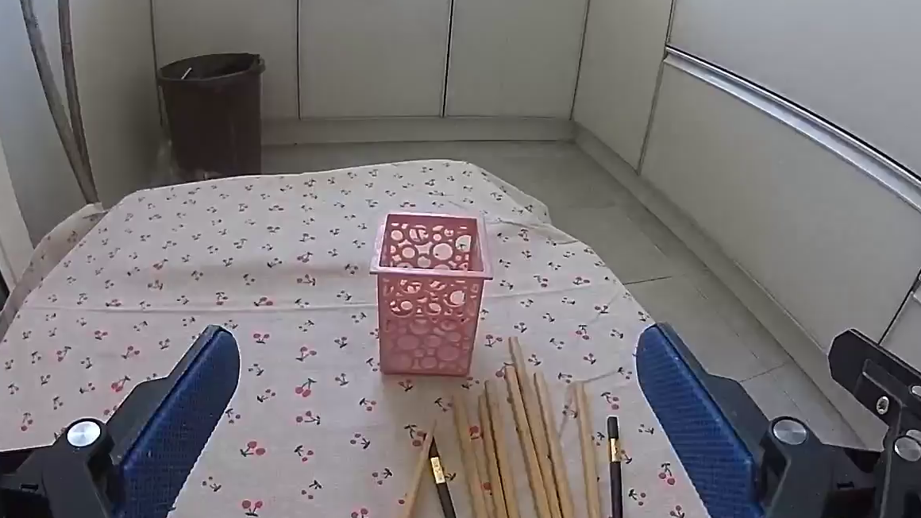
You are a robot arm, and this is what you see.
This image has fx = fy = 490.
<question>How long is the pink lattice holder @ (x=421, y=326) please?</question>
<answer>12.2 centimetres</answer>
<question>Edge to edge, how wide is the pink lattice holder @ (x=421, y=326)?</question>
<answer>6.9 centimetres</answer>
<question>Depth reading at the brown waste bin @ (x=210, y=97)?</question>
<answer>93.6 centimetres</answer>
